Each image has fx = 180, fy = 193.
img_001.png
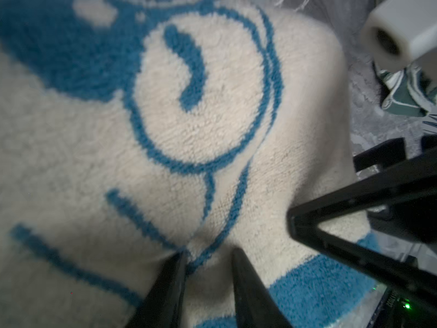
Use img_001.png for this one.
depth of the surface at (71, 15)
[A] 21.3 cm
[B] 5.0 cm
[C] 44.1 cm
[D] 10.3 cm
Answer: [B] 5.0 cm
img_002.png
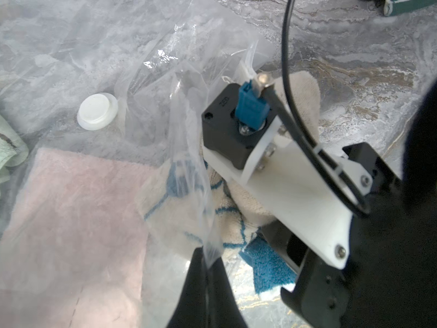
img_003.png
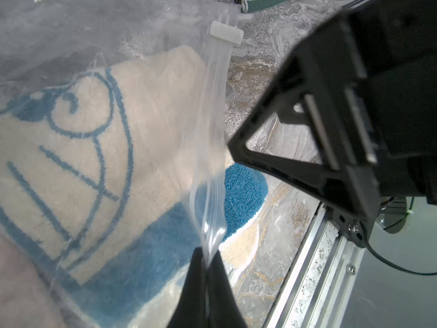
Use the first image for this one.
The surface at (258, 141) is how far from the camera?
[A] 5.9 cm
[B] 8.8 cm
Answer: [B] 8.8 cm
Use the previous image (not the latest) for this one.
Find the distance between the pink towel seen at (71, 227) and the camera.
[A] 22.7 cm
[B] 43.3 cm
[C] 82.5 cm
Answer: [A] 22.7 cm
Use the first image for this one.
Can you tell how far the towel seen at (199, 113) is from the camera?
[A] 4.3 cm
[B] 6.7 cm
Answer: [B] 6.7 cm
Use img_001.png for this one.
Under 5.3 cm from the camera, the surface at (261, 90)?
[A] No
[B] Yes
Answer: [A] No
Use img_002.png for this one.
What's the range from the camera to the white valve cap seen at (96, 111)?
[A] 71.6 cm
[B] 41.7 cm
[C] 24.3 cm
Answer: [C] 24.3 cm
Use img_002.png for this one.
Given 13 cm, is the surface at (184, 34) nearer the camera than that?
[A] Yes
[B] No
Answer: [B] No
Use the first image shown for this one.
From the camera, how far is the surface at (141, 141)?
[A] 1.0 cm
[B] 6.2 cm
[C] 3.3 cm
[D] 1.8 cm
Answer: [B] 6.2 cm
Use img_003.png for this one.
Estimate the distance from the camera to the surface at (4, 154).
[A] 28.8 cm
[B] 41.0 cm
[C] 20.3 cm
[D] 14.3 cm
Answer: [D] 14.3 cm
